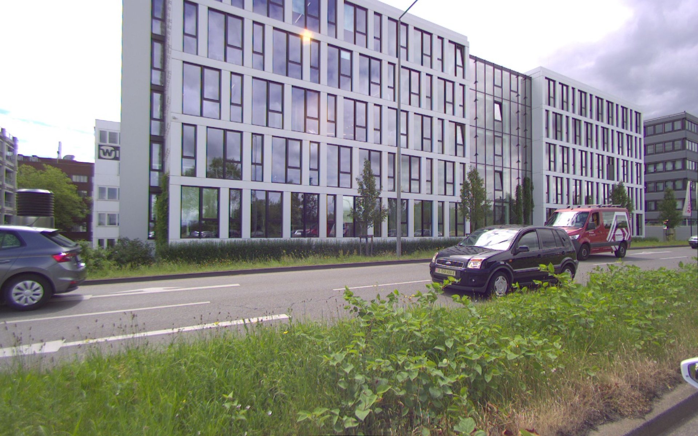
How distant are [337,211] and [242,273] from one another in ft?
52.5

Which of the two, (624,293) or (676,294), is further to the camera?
(676,294)

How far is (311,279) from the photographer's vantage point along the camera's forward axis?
9.20 m

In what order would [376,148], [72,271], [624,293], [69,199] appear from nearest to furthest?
[624,293] → [72,271] → [376,148] → [69,199]

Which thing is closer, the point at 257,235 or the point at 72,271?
the point at 72,271

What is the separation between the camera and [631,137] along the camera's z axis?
51.4 metres

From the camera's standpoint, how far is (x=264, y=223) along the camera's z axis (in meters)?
23.4

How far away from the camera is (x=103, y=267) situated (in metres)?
6.76

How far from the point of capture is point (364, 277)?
31.9 feet

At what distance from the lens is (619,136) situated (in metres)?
49.2

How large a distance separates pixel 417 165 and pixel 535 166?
17.7 meters

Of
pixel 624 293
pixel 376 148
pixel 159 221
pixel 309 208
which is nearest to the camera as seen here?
pixel 624 293

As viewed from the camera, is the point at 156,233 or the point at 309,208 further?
the point at 309,208

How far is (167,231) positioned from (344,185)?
39.5 feet

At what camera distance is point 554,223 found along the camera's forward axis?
1692 centimetres

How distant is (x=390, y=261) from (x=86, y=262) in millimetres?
9434

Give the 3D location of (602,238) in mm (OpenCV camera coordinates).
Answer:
(11624, 784, 16576)

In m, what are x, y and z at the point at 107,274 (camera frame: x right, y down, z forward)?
(-4.66, 0.99, 6.83)

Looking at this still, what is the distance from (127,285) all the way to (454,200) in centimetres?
2305

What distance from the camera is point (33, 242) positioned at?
7.23 meters

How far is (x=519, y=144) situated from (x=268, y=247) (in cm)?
3291

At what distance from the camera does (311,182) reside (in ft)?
82.3

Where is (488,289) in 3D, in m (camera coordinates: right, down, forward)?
(3.08, 1.49, 8.04)
